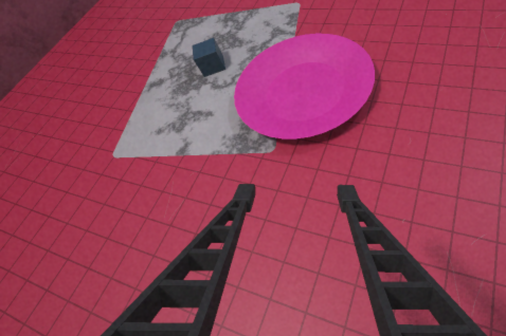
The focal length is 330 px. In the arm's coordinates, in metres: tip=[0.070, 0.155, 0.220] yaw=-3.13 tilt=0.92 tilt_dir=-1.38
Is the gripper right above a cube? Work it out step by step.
Cube: pixel (209, 57)
Spot straight below the gripper: (337, 271)
Gap right in the picture: about -0.182 m
Gap up in the picture: about 0.336 m
Picture right, in the arm's axes = (cos(yaw), sin(yaw)) = (cos(-3.13), sin(-3.13)) = (-1.000, -0.012)
Picture up, in the arm's axes = (-sin(yaw), cos(yaw)) = (0.012, -1.000)
Move = gap right * picture right + gap up * picture up = -0.182 * (-1.000, -0.012) + 0.336 * (0.012, -1.000) = (0.186, -0.334) m
New position = tip + move = (0.070, 0.155) + (0.186, -0.334) = (0.256, -0.179) m
Distance to move = sqrt(0.186^2 + (-0.334)^2) = 0.382 m
Lined up (within 0.02 m)? 0.382 >= 0.02, so no
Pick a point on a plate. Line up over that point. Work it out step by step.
Plate: pixel (304, 86)
Spot straight below the gripper: (337, 271)
Gap right in the picture: about -0.033 m
Gap up in the picture: about 0.268 m
Picture right, in the arm's axes = (cos(yaw), sin(yaw)) = (cos(-3.13), sin(-3.13)) = (-1.000, -0.012)
Picture up, in the arm's axes = (-sin(yaw), cos(yaw)) = (0.012, -1.000)
Move = gap right * picture right + gap up * picture up = -0.033 * (-1.000, -0.012) + 0.268 * (0.012, -1.000) = (0.036, -0.268) m
New position = tip + move = (0.070, 0.155) + (0.036, -0.268) = (0.106, -0.113) m
Distance to move = sqrt(0.036^2 + (-0.268)^2) = 0.270 m
Lined up before moving (within 0.02 m)? 0.270 >= 0.02, so no
